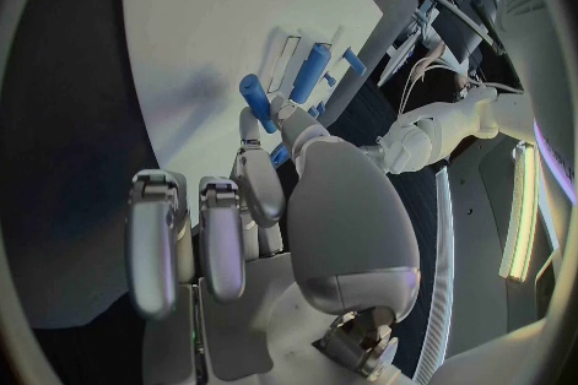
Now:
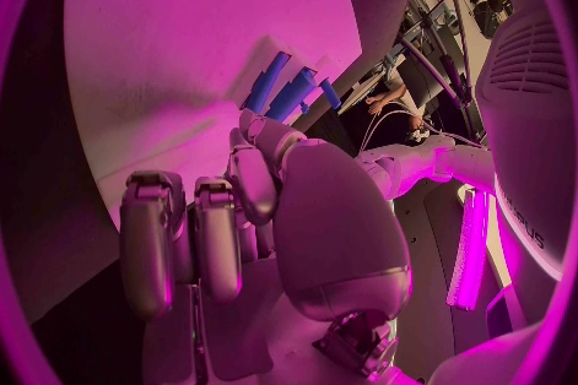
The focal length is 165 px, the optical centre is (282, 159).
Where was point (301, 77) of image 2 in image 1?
[315, 53]
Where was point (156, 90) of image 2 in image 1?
[198, 89]
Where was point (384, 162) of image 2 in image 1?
[423, 123]
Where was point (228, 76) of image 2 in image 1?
[252, 67]
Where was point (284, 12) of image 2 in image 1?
[285, 4]
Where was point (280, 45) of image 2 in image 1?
[289, 31]
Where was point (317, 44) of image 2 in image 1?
[328, 20]
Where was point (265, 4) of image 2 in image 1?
[267, 3]
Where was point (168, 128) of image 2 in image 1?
[211, 118]
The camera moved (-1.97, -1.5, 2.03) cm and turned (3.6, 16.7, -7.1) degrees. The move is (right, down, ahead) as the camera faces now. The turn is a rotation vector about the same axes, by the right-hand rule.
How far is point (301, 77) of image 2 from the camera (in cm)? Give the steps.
Match in image 1: (315, 53)
Lens distortion: too large to triangulate
Estimated depth ~ 14.0 cm
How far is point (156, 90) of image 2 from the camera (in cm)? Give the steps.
Match in image 1: (198, 89)
Lens distortion: too large to triangulate
Estimated depth ~ 7.3 cm
